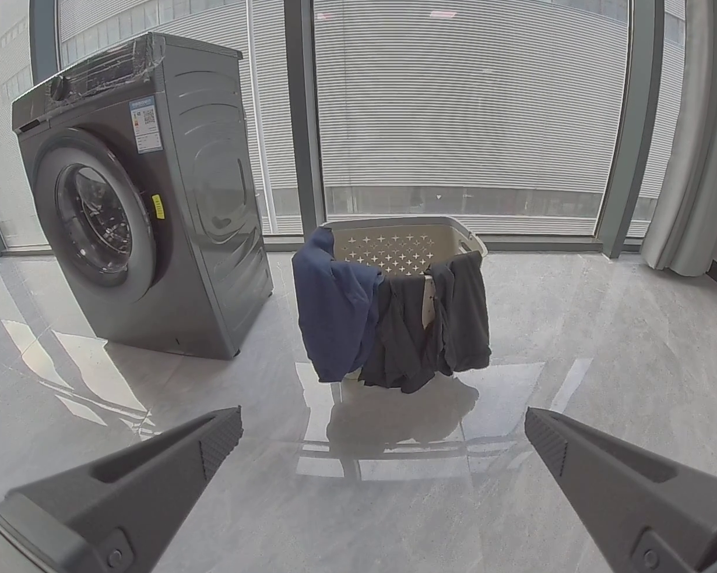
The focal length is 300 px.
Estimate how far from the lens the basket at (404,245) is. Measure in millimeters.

829 millimeters from the camera.

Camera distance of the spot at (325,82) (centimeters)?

107.5 centimeters from the camera.

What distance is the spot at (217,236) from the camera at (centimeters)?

Around 73.1 centimeters.

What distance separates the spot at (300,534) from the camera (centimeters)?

The spot at (300,534) sits about 47.3 centimeters away.

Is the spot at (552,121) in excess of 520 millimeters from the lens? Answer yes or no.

Yes.

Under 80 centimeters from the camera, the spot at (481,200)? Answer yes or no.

No.

